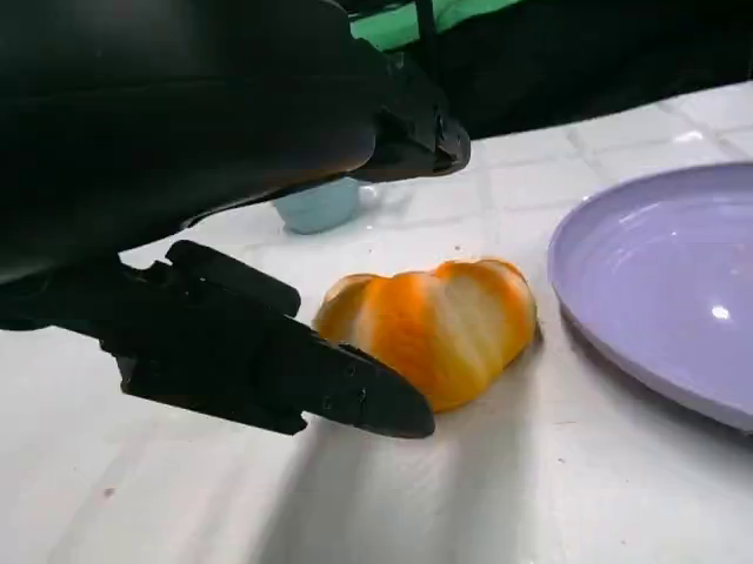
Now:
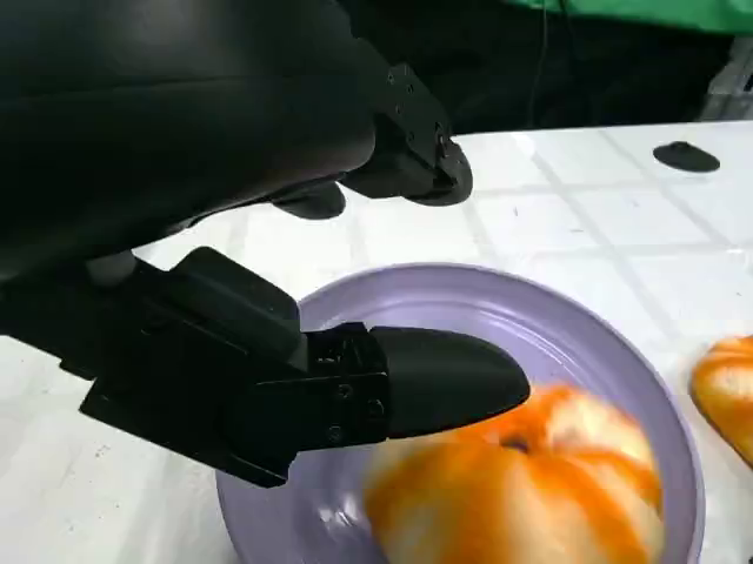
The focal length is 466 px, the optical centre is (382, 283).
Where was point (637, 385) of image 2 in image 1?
out of view
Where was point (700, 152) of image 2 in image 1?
out of view
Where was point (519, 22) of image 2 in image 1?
out of view
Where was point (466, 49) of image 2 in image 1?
[670, 29]
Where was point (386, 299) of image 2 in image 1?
[673, 202]
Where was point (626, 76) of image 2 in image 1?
out of view
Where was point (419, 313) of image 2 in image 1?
[714, 213]
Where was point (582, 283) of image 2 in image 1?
out of view
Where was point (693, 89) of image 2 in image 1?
out of view
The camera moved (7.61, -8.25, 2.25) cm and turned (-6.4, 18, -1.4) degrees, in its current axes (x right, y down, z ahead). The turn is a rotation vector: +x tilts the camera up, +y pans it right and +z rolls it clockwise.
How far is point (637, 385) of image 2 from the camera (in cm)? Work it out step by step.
In image 1: out of view, so can't triangulate
Depth ≈ 21.6 cm
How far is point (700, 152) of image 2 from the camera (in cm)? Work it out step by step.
In image 1: out of view, so can't triangulate
Depth ≈ 44.6 cm
